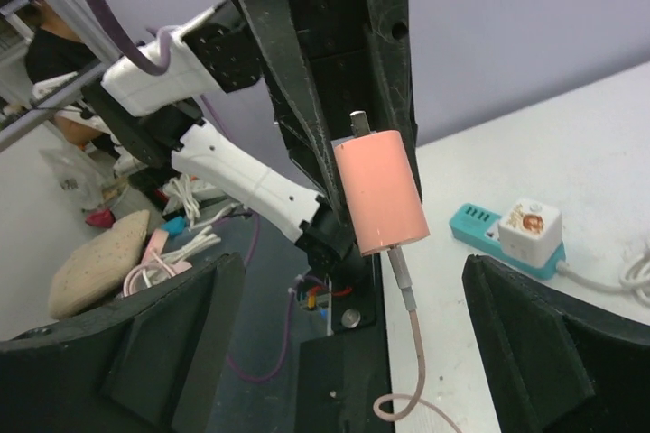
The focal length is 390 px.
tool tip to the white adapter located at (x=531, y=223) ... 367 millimeters.
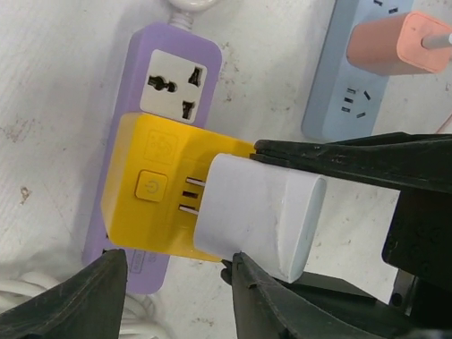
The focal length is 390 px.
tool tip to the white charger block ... 38 millimeters.
